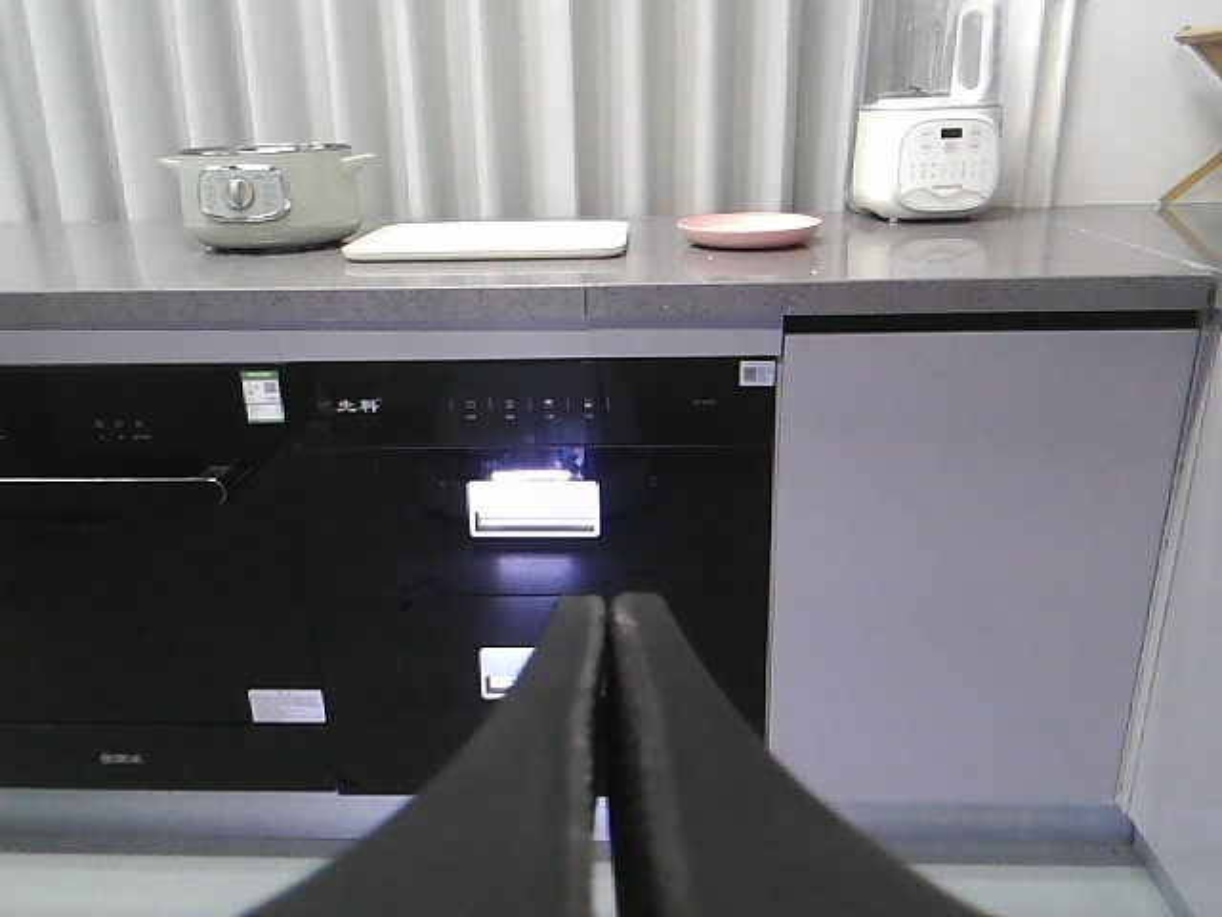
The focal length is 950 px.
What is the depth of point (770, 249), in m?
1.231
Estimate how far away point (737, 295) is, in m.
1.015
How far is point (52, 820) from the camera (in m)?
1.373
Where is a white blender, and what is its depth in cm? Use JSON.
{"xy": [927, 151], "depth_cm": 139.4}
